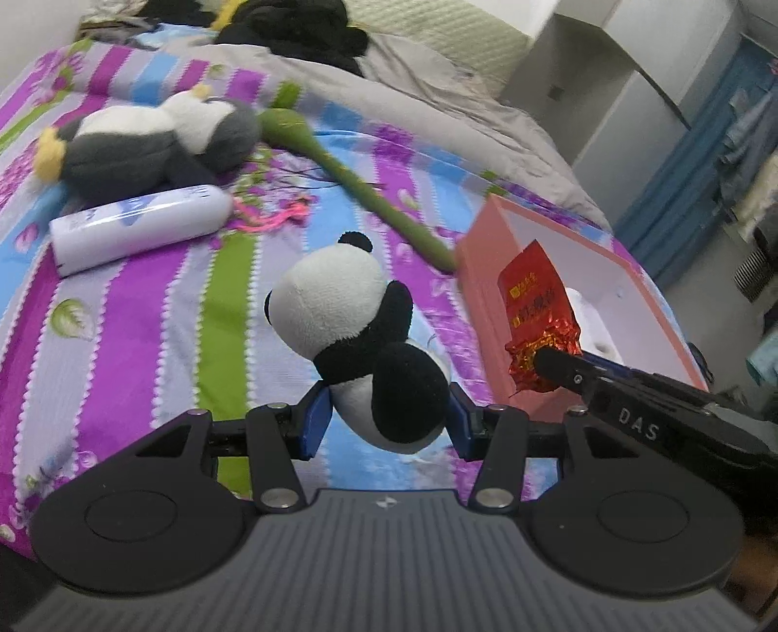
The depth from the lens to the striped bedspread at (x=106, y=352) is 0.237 meters.
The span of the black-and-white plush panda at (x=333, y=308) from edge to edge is 0.046 meters.
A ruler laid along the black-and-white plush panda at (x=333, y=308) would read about 0.090 meters.
